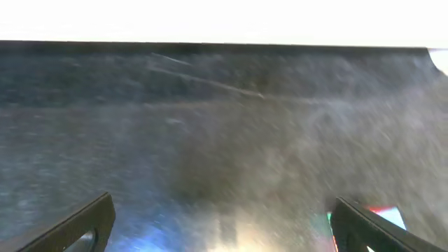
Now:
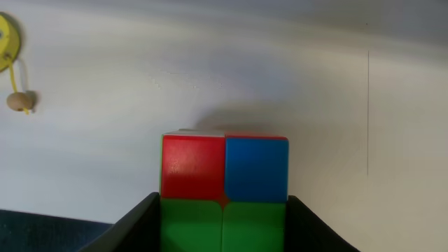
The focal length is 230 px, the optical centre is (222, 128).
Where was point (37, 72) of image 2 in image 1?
out of view
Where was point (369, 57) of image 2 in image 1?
out of view
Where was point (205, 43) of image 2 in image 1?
out of view
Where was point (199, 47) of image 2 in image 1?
out of view
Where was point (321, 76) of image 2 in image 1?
out of view
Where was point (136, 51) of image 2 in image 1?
out of view
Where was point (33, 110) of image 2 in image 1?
out of view
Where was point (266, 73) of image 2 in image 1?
out of view
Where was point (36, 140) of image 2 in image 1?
out of view
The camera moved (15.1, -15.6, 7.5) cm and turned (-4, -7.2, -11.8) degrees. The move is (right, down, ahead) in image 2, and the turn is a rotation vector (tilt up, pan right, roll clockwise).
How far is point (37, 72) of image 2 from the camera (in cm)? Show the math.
In image 1: out of view, so can't triangulate
Depth by eye: about 15.6 cm
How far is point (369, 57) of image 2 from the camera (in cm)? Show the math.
In image 1: out of view, so can't triangulate
Depth by eye: about 17.9 cm
